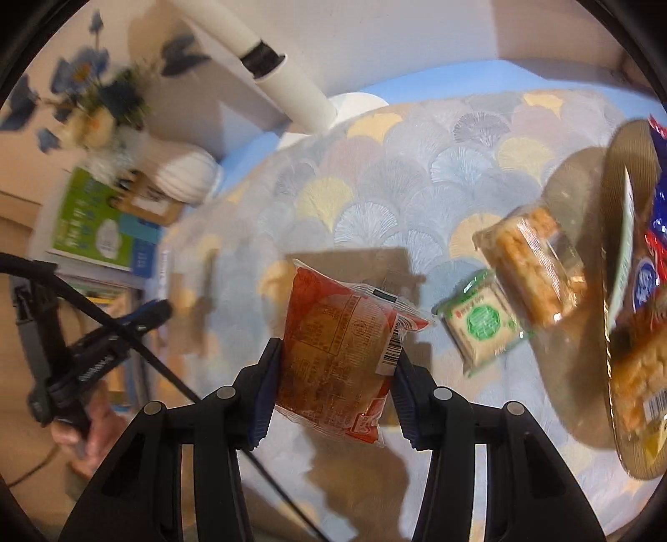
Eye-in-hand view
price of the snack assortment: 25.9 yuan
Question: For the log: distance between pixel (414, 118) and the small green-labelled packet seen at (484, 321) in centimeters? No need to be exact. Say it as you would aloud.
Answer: Nineteen centimetres

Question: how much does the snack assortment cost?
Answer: the snack assortment costs 25.9 yuan.

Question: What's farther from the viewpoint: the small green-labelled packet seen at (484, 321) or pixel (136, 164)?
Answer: Pixel (136, 164)

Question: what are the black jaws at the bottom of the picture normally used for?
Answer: gripping and picking things up

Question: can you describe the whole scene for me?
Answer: a black gripper is holding a packaged snack over a table with a pastel scallop-patterned cover. a couple of smaller wrapped snacks lie on the table, and a tray on the right holds more packets. on the left there are flowers, some books and a hand holding another black device.

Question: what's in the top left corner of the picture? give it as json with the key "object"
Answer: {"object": "flowers"}

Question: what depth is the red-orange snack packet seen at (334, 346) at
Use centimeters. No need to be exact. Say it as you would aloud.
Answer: Ten centimetres

